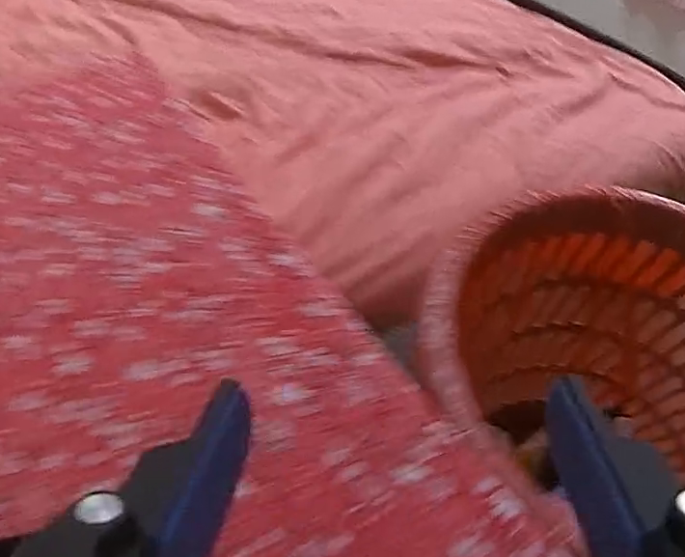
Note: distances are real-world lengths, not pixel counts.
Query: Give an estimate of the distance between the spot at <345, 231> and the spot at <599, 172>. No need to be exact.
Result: The Euclidean distance from the spot at <345, 231> to the spot at <599, 172> measures 43 cm.
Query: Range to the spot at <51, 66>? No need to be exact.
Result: In this image, the depth of the spot at <51, 66> is roughly 103 cm.
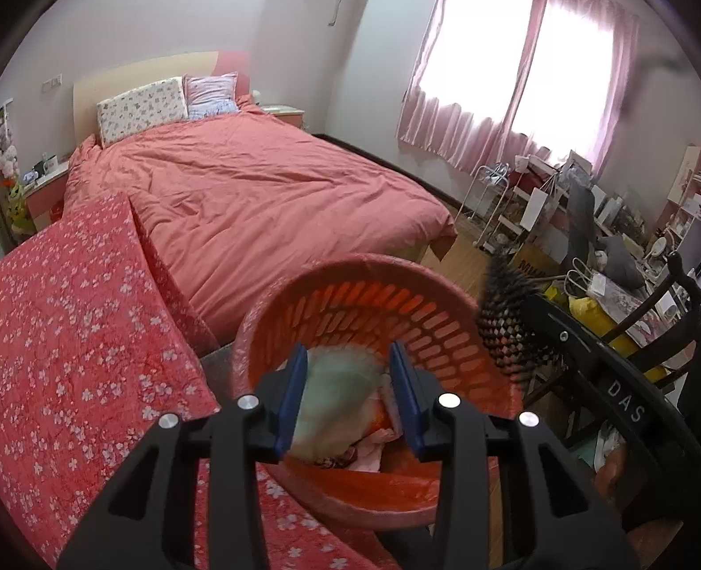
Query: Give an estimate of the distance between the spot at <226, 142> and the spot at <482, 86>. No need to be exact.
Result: The Euclidean distance from the spot at <226, 142> to the spot at <482, 86> measures 189 cm.
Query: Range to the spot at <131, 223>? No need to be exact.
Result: In this image, the depth of the spot at <131, 223> is roughly 26 cm.
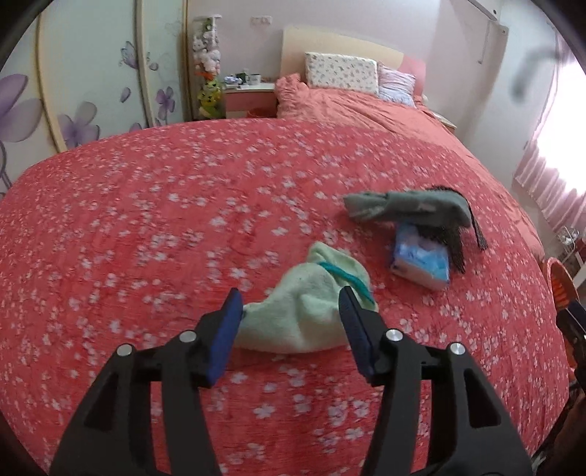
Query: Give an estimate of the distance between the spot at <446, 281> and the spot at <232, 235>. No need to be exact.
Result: The Euclidean distance from the spot at <446, 281> to the spot at <232, 235> measures 18 cm.
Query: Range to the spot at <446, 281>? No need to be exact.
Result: In this image, the depth of the spot at <446, 281> is roughly 15 cm.
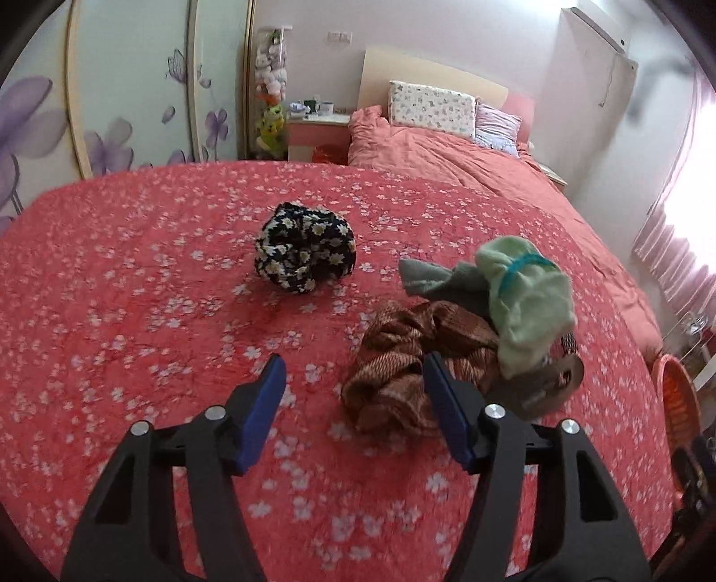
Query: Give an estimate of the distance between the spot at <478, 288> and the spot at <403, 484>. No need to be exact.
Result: The Euclidean distance from the spot at <478, 288> to the spot at <403, 484> measures 13 cm.
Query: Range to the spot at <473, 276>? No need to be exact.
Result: In this image, the depth of the spot at <473, 276> is roughly 17 cm.
